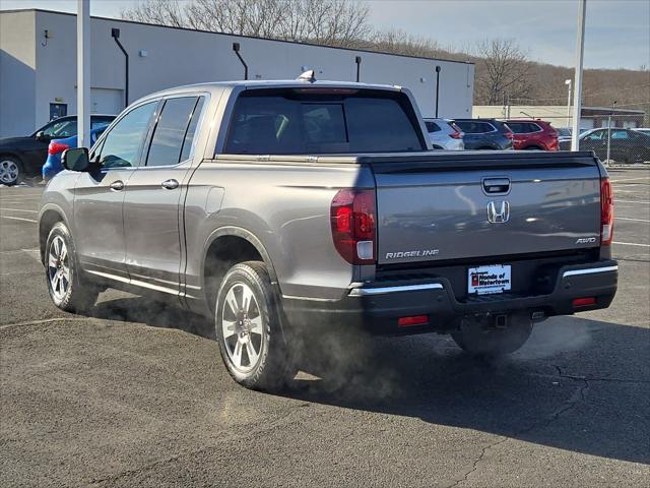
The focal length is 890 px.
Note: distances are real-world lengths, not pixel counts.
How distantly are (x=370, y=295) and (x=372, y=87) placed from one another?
2.55 metres

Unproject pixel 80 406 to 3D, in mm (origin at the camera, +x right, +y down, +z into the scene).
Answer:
(-1462, 970, 5305)

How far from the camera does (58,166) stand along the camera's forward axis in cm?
1675

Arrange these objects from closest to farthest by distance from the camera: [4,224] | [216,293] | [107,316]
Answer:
[216,293] < [107,316] < [4,224]

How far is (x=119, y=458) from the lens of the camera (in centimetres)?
448

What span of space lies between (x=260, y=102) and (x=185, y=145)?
0.63 metres

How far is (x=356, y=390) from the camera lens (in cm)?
566

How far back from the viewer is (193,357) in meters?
6.44

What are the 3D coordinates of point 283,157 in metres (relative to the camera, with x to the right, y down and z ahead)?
(-0.25, -0.53, 5.43)

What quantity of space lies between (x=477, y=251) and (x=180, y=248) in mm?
2141

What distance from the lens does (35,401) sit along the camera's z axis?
17.7 ft

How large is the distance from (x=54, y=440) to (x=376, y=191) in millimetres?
2179

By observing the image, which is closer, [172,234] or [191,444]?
[191,444]

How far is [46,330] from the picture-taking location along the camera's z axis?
23.6 feet

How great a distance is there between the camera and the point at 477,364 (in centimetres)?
637

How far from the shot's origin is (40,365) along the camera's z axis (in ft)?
20.3

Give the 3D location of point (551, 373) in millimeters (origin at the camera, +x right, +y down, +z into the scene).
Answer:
(1568, 894, 6121)

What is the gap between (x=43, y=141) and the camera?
2152 centimetres

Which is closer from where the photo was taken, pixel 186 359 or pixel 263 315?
pixel 263 315

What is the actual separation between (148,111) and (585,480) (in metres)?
4.41

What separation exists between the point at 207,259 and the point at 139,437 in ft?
4.88

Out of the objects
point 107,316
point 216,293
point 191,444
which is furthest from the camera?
point 107,316

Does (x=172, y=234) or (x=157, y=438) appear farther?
(x=172, y=234)
